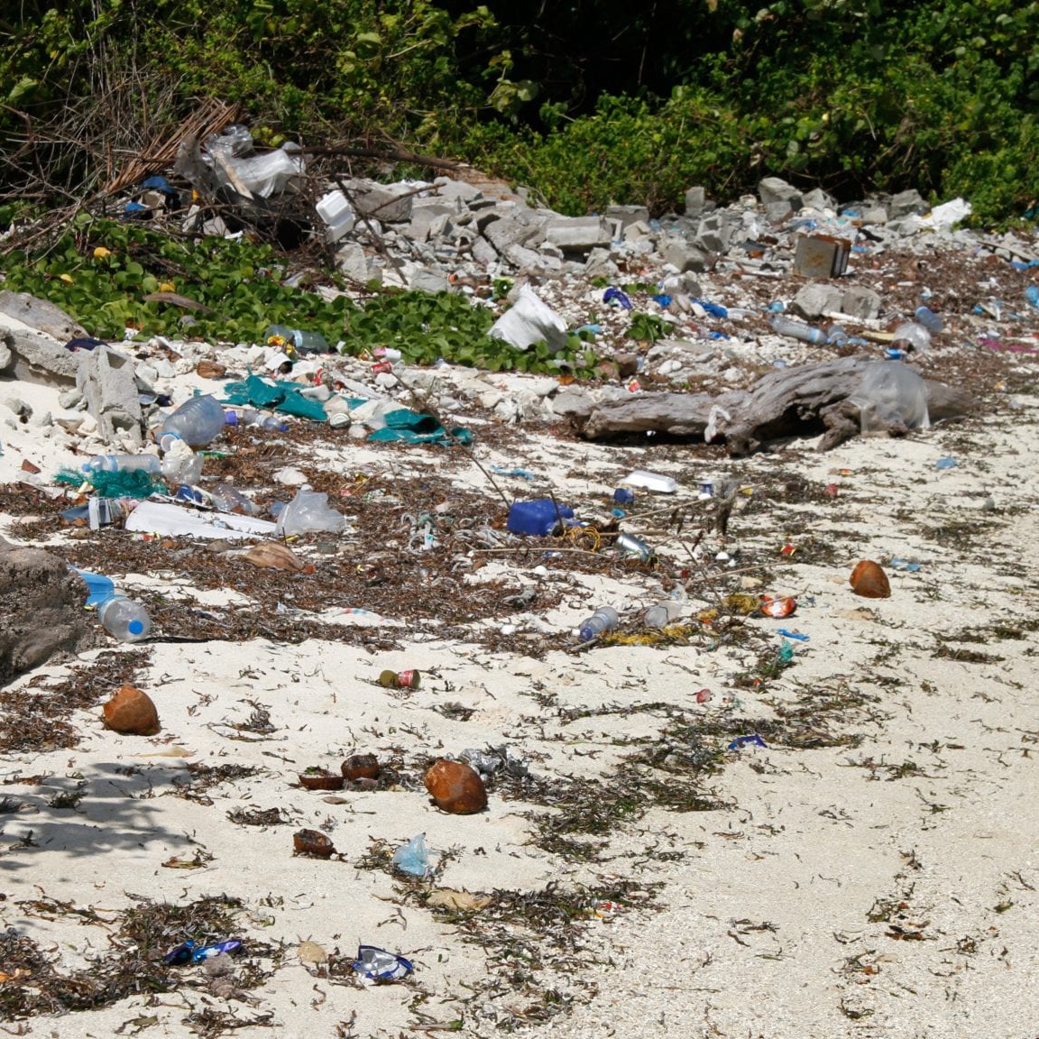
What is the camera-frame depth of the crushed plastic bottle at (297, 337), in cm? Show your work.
Opposite edges: (265, 333), (329, 346)
Physical size across the line of sight ≈ 29.9 cm
Apparent size = √((329 - 265)² + (346 - 333)²) = 65 px
Focal length ≈ 1500 px
Depth = focal length × physical size / apparent size = 1500 × 29.9 / 65 = 690.0 cm
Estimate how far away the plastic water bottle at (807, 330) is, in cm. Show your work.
Opposite edges: (770, 322), (845, 337)
Physical size across the line of sight ≈ 42.2 cm
Apparent size = √((845 - 770)² + (337 - 322)²) = 76 px
Depth = focal length × physical size / apparent size = 1500 × 42.2 / 76 = 832.9 cm
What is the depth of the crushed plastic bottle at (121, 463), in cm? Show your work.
Opposite edges: (82, 466), (160, 469)
Physical size across the line of sight ≈ 28.0 cm
Apparent size = √((160 - 82)² + (469 - 466)²) = 78 px
Depth = focal length × physical size / apparent size = 1500 × 28.0 / 78 = 538.5 cm
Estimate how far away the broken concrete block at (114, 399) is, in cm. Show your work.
Opposite edges: (96, 348), (115, 440)
Physical size across the line of sight ≈ 36.3 cm
Apparent size = √((115 - 96)² + (440 - 348)²) = 94 px
Depth = focal length × physical size / apparent size = 1500 × 36.3 / 94 = 579.3 cm
